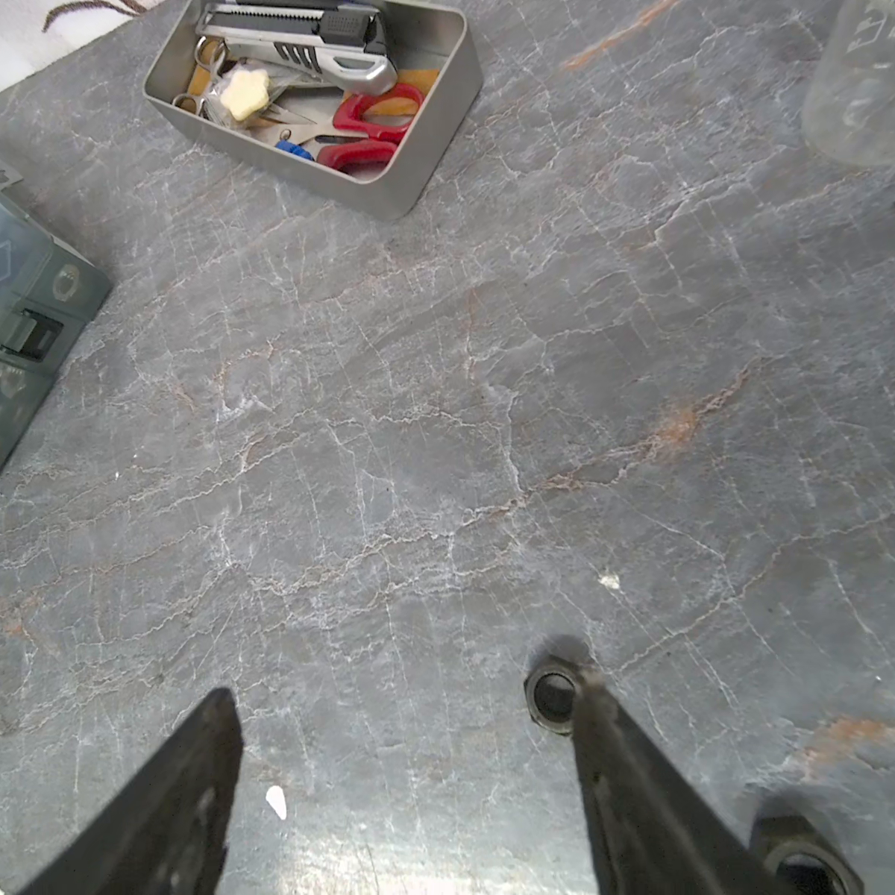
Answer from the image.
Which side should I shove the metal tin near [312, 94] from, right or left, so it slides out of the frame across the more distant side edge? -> left
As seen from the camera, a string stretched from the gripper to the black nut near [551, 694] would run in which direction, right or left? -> right
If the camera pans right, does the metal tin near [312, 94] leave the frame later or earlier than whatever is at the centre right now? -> earlier
